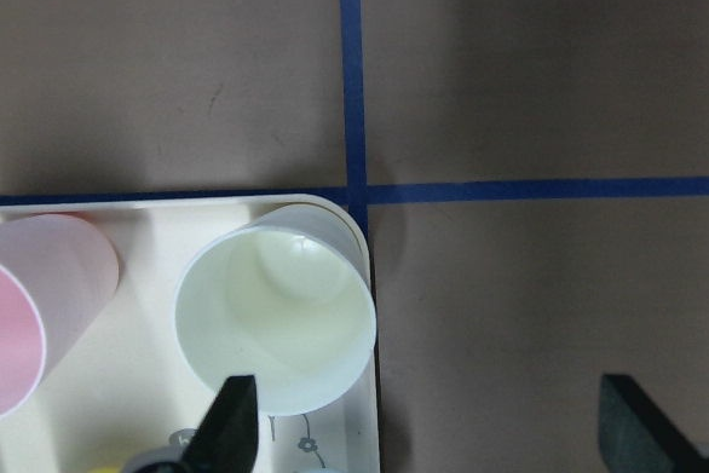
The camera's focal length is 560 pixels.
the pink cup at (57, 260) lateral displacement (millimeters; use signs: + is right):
-154
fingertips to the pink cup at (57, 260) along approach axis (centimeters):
7.9
